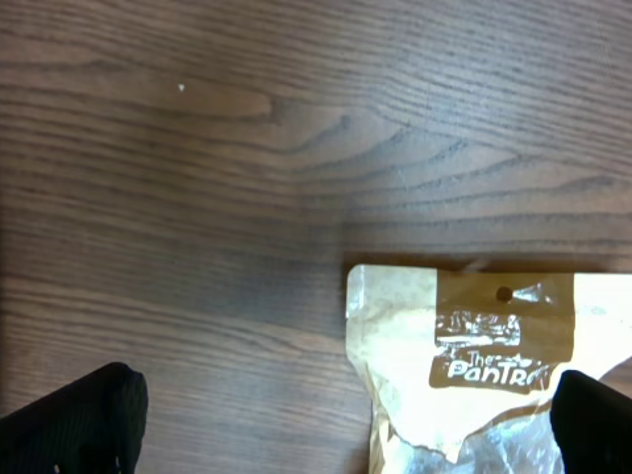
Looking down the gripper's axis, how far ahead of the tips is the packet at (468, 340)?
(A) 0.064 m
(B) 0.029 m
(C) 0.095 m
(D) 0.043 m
(C) 0.095 m
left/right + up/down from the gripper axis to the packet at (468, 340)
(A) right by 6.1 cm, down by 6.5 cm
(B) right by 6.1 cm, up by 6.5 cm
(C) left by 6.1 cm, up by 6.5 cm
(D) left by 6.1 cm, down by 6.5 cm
(A) right by 6.1 cm, down by 6.5 cm
